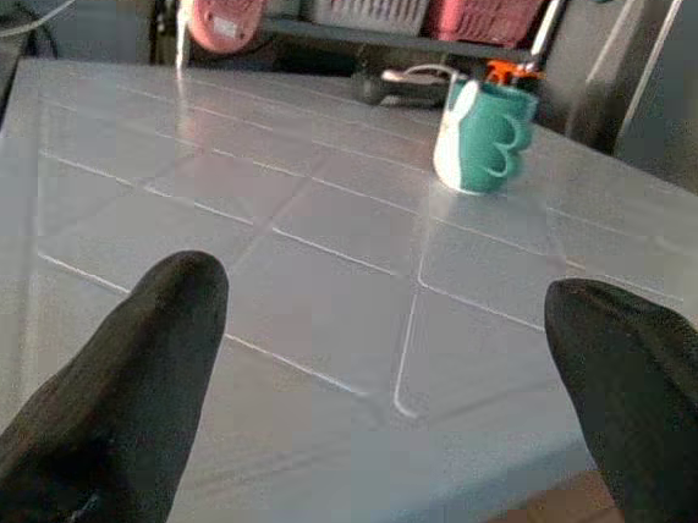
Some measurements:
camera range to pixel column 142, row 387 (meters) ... 0.065
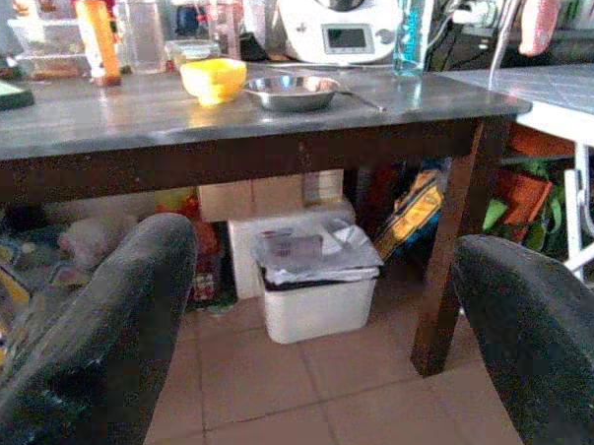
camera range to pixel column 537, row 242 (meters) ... 1.301
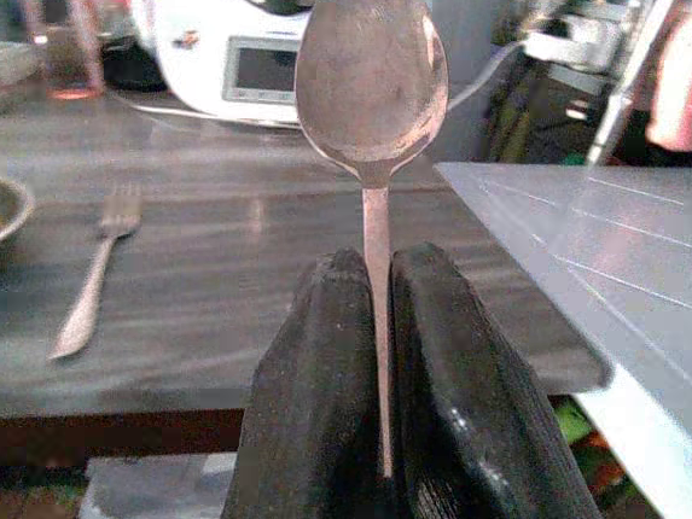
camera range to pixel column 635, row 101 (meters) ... 0.548
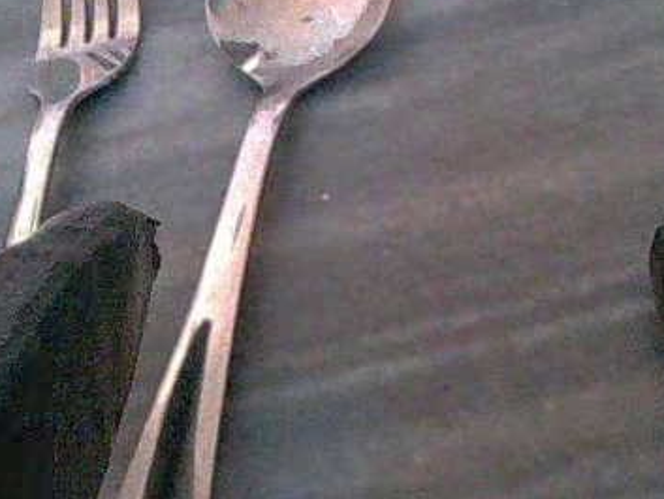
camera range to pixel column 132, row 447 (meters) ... 0.102
